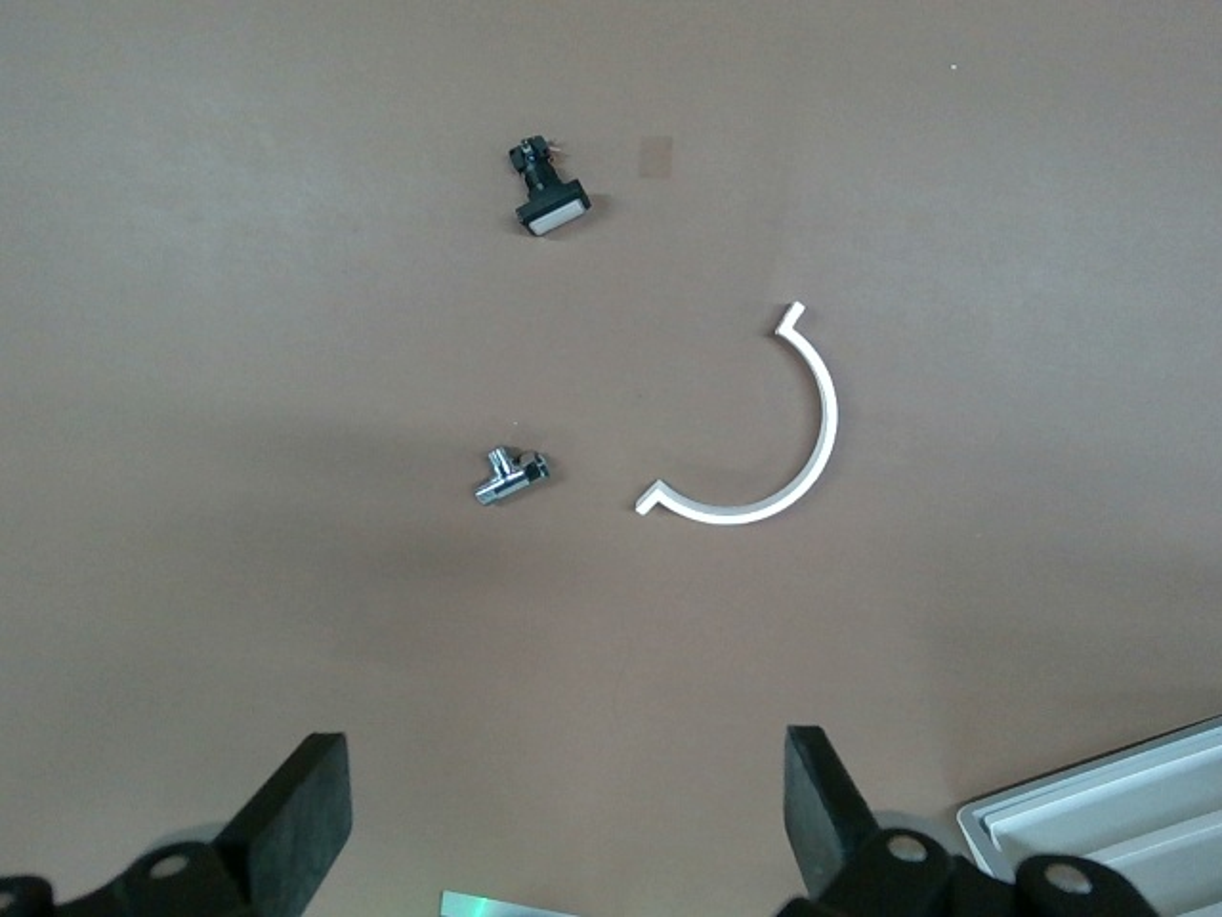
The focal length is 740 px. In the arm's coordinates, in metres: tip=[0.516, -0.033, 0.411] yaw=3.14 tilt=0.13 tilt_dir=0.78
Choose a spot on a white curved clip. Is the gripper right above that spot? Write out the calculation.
White curved clip: pixel (659, 491)
Where the gripper would land: (653, 448)
Error right in the picture ≈ 0.005 m
Error up in the picture ≈ -0.031 m
Picture right, in the arm's axes = (cos(yaw), sin(yaw)) = (cos(3.14), sin(3.14)) = (-1.000, 0.002)
Picture up, in the arm's axes = (-sin(yaw), cos(yaw)) = (-0.002, -1.000)
Move = error right × picture right + error up × picture up = 0.005 × (-1.000, 0.002) + (-0.031) × (-0.002, -1.000) = (-0.005, 0.031) m
New position = tip + move = (0.516, -0.033) + (-0.005, 0.031) = (0.511, -0.002) m
Distance to move = √((-0.005)² + 0.031²) = 0.031 m
Lined up (within 0.02 m)? 0.031 ≥ 0.02, so no
